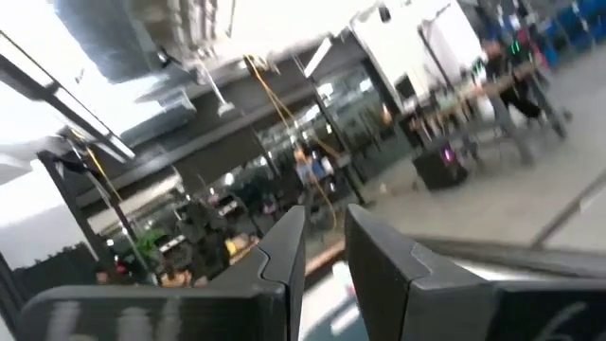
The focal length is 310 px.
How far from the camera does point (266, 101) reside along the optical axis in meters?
4.472

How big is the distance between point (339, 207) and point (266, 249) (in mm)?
4588

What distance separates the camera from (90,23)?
2.404m

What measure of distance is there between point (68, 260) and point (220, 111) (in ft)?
8.154

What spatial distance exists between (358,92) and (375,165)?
1.162 m

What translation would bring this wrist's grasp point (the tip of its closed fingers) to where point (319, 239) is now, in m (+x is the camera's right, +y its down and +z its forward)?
(0.238, 0.895, 3.950)

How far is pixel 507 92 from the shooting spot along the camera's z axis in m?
2.988

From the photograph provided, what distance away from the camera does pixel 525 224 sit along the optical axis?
1.993 m

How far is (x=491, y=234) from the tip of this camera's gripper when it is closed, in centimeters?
242.0

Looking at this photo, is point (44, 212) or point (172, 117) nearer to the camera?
point (44, 212)

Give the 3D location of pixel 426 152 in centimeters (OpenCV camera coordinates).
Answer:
(144.4, -20.2, 352.6)

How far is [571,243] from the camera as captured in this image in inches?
64.91

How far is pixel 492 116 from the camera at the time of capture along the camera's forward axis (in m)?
3.110

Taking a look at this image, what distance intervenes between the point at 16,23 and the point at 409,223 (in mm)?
3589

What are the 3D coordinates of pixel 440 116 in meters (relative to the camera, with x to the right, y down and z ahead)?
(1.559, -0.596, 3.415)

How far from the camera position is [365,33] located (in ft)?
15.643

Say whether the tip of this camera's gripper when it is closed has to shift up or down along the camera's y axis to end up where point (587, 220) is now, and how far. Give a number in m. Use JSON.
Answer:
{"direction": "down", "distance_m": 0.272}

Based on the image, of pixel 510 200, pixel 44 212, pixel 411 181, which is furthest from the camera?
pixel 411 181

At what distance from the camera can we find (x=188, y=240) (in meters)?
0.565

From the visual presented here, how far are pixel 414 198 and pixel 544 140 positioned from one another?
1.434 meters

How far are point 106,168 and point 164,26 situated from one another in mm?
1896

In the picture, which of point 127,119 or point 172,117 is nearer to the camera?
point 127,119

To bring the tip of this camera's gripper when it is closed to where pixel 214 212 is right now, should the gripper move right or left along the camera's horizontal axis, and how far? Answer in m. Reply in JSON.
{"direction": "left", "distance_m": 0.176}

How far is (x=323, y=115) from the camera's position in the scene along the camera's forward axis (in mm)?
4623

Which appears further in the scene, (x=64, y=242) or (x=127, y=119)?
(x=127, y=119)

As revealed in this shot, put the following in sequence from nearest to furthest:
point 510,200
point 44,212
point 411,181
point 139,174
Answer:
point 510,200
point 44,212
point 139,174
point 411,181

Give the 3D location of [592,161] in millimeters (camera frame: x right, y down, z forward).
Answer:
(2154, -60, 2252)
